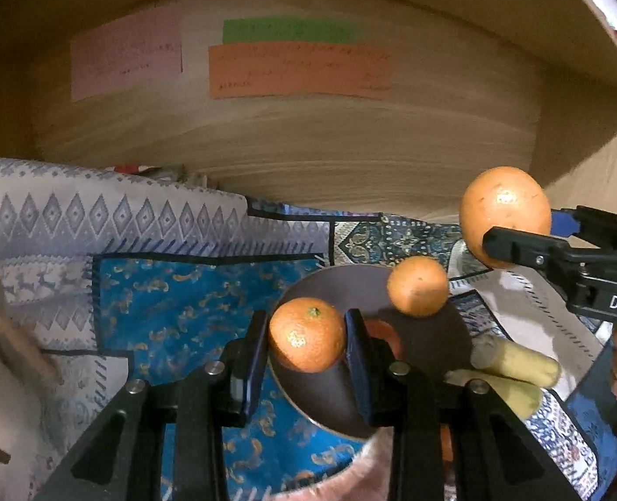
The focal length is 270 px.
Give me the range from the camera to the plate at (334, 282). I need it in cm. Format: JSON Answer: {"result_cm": 28.6}
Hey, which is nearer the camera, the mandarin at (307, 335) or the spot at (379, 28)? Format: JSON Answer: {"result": "mandarin at (307, 335)"}
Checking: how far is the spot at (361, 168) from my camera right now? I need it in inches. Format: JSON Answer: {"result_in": 12.6}
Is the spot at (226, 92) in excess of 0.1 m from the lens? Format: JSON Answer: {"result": true}
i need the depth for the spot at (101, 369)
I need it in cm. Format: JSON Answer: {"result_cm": 18.3}
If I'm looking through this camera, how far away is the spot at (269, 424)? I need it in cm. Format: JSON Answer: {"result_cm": 17.5}
